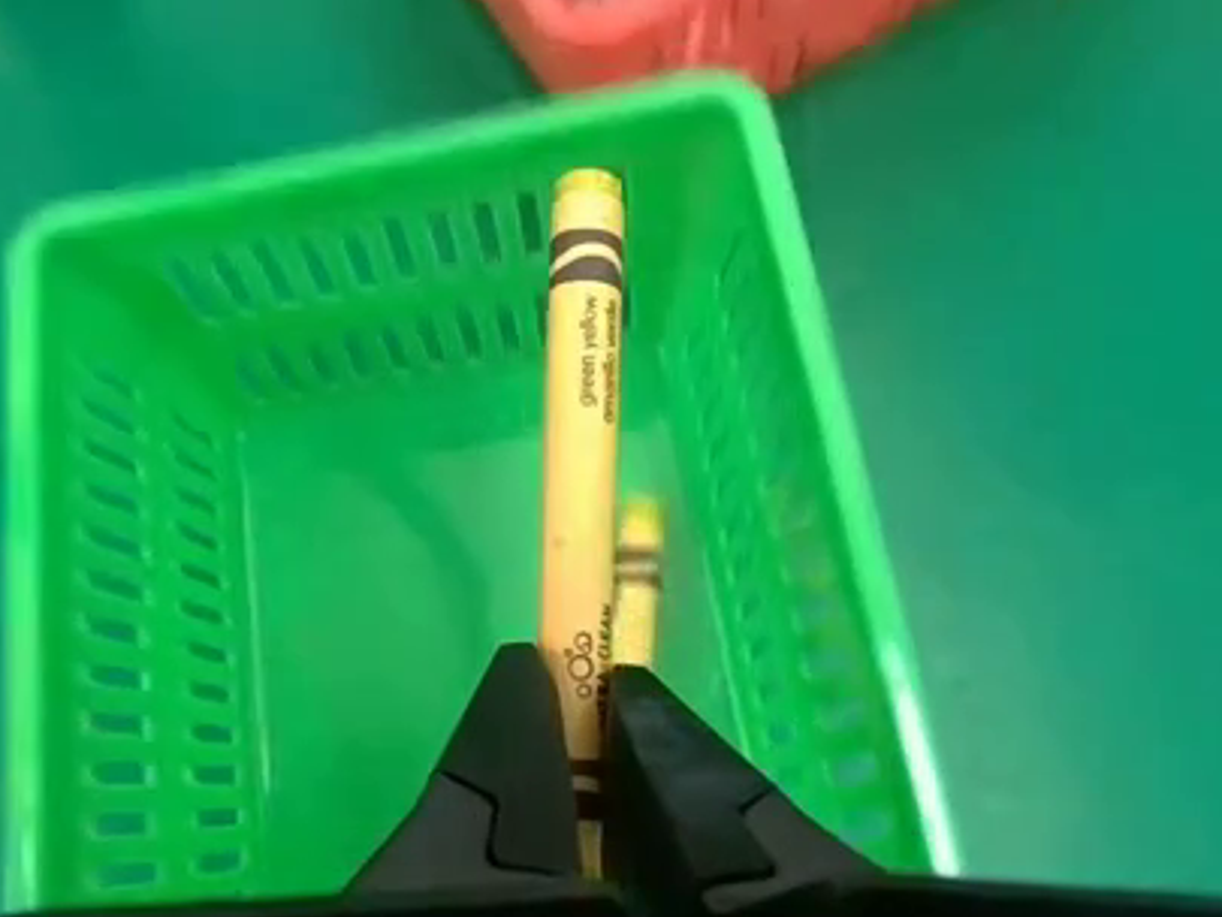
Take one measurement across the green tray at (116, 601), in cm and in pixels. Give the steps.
True size ≈ 11.1 cm
Edges: (10, 507), (860, 473)
Size in the image = √((860 - 10)² + (507 - 473)²) = 851 px
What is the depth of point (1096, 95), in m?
0.192
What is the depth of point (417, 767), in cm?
17.1
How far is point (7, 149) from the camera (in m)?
0.222
